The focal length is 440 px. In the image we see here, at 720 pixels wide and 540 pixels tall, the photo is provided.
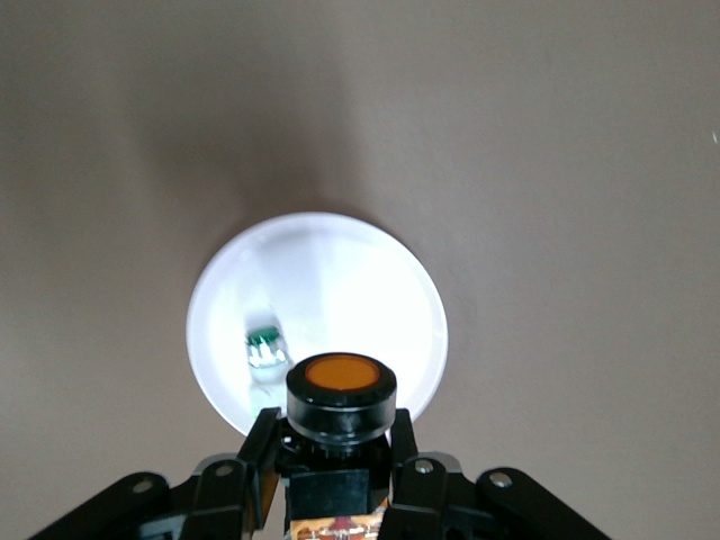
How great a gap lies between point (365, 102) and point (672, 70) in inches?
8.16

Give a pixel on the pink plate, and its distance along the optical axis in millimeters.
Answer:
(336, 280), 313 millimeters

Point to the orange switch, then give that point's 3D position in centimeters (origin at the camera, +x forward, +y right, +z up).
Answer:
[341,385], at (12.2, -0.6, -3.2)

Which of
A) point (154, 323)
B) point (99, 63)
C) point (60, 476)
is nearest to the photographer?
point (99, 63)

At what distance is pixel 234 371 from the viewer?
322 millimetres

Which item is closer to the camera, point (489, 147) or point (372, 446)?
point (372, 446)

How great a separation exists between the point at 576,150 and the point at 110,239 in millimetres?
333

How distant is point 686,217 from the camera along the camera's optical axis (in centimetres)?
31.1

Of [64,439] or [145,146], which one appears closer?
[145,146]

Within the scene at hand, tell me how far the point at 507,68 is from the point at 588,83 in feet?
0.185

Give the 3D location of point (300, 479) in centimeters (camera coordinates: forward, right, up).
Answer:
(11.6, -1.7, -5.6)

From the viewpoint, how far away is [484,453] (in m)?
0.350

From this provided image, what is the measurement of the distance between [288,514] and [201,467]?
2.8 centimetres

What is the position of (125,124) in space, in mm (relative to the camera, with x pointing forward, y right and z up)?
(292, -160, 100)

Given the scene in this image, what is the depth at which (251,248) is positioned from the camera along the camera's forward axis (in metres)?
0.302

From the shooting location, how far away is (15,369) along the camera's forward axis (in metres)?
0.328

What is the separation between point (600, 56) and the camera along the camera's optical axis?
287 mm

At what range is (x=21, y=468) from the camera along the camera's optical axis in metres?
0.346

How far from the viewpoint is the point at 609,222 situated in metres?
0.311
